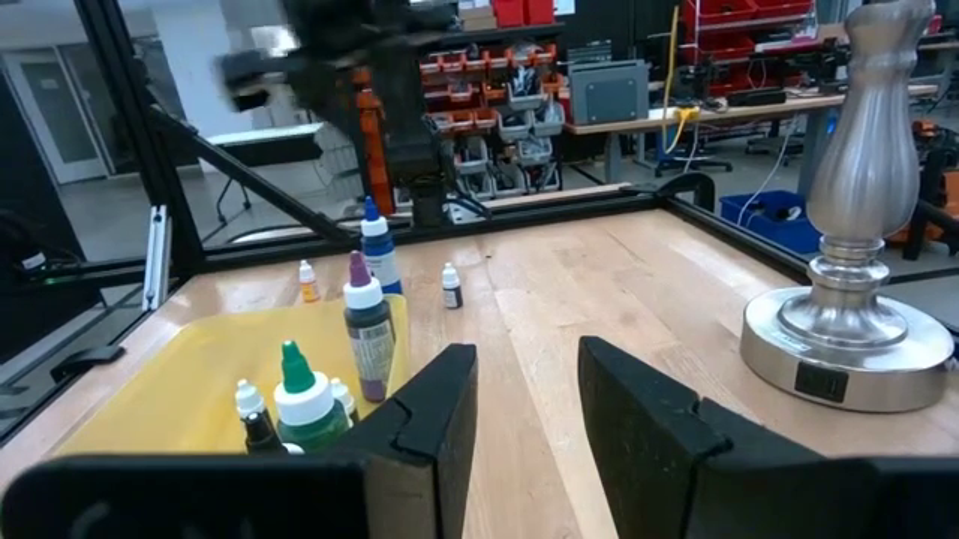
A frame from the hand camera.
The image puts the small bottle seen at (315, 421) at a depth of 242 mm.
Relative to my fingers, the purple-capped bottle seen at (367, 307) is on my left.
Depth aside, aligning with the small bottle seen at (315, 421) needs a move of 95 mm to the left and 100 mm down.
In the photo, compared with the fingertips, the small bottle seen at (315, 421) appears lower.
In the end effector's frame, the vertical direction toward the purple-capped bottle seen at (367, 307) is down.
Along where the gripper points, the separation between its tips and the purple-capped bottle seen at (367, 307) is 223 mm.
